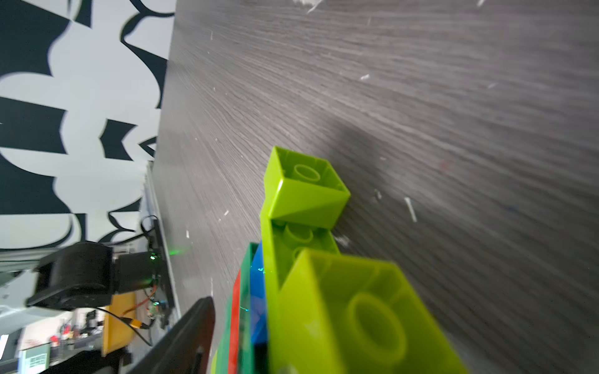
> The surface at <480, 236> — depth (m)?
0.067m.
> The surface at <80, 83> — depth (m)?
0.442m.
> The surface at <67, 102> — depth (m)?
0.449m.
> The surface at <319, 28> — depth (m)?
0.122m.
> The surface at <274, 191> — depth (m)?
0.084m.
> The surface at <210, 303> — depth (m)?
0.092m.
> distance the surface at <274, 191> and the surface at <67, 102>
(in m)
0.619m.
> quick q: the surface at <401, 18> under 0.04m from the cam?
No.
